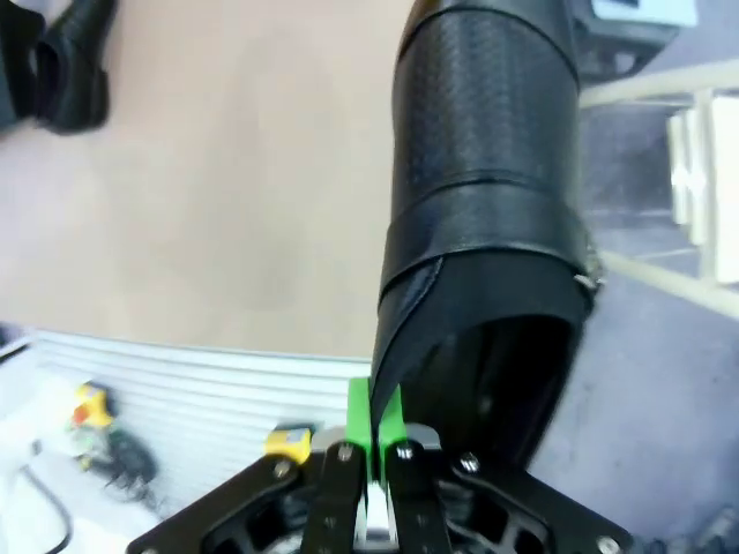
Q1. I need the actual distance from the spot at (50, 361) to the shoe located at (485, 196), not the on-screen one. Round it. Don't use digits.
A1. One hundred eleven centimetres.

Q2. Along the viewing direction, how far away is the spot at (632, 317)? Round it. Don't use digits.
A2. One hundred twenty-one centimetres.

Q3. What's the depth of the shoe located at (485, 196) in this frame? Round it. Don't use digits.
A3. Ten centimetres.

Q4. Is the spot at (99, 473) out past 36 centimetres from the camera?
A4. Yep.

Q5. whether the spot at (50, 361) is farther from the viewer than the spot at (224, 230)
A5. Yep.

